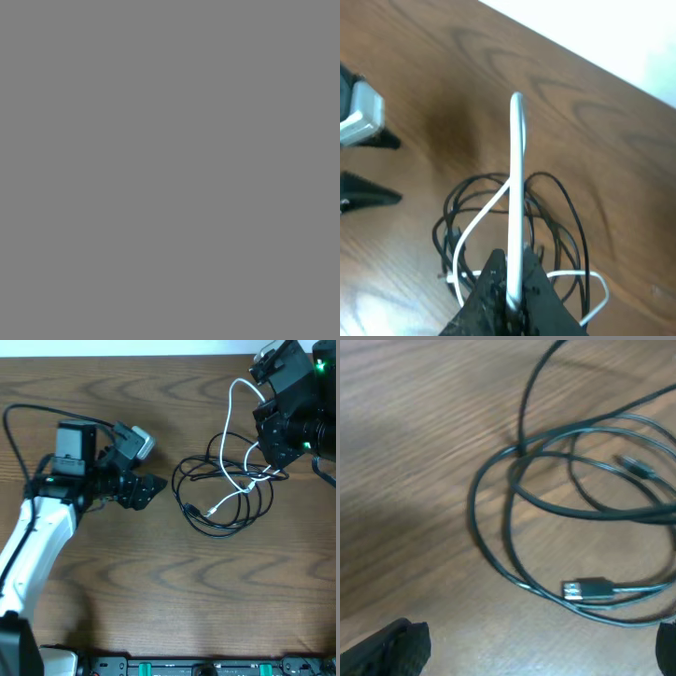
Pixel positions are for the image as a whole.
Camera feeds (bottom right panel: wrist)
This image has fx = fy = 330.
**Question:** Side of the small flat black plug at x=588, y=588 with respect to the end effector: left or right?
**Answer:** Hmm, right.

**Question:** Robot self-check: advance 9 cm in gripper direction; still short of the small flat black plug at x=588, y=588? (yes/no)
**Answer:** Yes

